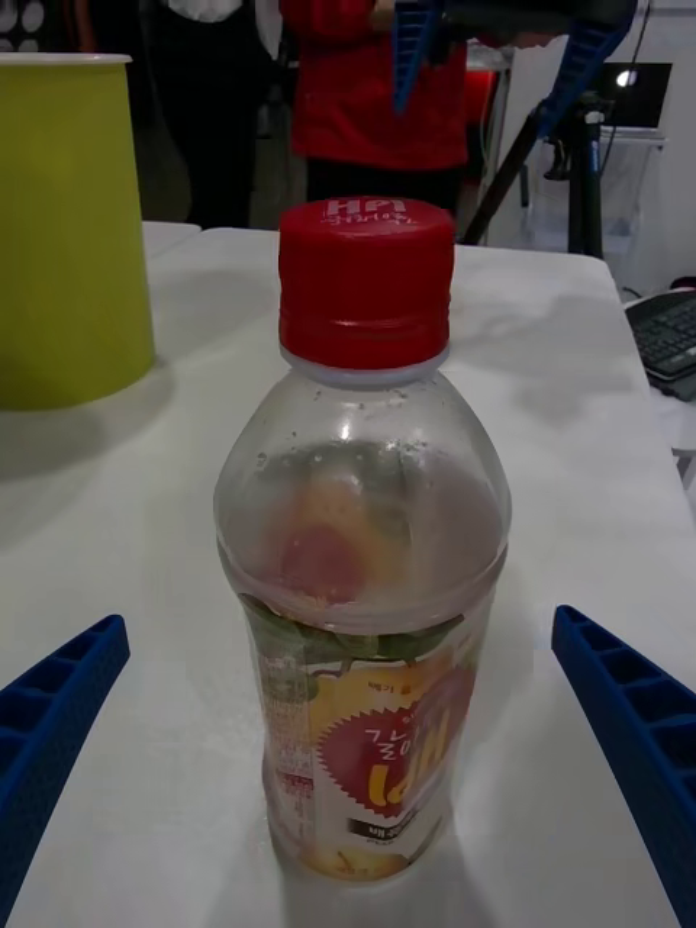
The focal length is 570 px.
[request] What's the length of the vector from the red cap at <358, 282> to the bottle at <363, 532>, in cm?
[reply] 4.5
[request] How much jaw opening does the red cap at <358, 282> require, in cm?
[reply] 2.9
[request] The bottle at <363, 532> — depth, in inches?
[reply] 4.2
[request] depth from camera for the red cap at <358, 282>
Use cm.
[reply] 8.9
